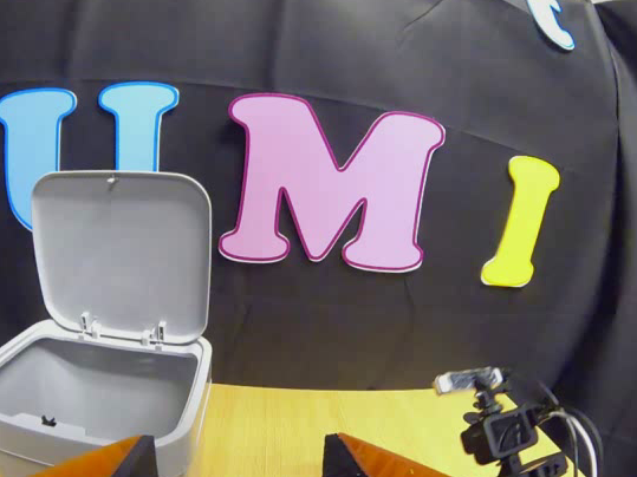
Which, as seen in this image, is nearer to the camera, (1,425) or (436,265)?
(1,425)

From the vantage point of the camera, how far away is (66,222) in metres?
0.325

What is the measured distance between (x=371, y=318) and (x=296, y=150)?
0.377 m

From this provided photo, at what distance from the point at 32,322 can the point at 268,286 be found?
50.5cm

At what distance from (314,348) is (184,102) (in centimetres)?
56.3

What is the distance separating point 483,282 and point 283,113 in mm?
529

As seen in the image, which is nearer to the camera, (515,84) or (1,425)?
(1,425)

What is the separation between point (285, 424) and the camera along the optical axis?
0.617 m

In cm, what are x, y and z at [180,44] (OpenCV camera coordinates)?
(-20.3, -36.5, 50.7)

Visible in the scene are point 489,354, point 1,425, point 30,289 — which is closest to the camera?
point 1,425

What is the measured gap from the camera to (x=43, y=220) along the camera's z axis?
0.318 meters

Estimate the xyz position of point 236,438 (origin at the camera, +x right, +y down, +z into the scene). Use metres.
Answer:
(-0.126, 0.390, 0.553)

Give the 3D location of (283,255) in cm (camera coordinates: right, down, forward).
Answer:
(-6.0, 3.3, 63.9)

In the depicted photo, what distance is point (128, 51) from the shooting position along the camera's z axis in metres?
0.491

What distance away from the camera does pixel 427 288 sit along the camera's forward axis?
705 mm

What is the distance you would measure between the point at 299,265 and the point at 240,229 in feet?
0.408

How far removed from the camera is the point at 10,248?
21.08 inches

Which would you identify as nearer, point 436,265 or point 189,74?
point 189,74

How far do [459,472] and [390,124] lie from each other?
2.257 feet

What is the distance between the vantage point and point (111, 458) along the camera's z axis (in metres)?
0.096

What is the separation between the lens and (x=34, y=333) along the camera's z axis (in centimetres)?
32.1

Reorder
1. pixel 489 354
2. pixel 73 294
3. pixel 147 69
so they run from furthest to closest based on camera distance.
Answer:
pixel 489 354
pixel 147 69
pixel 73 294

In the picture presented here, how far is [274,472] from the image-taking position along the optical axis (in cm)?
48.3
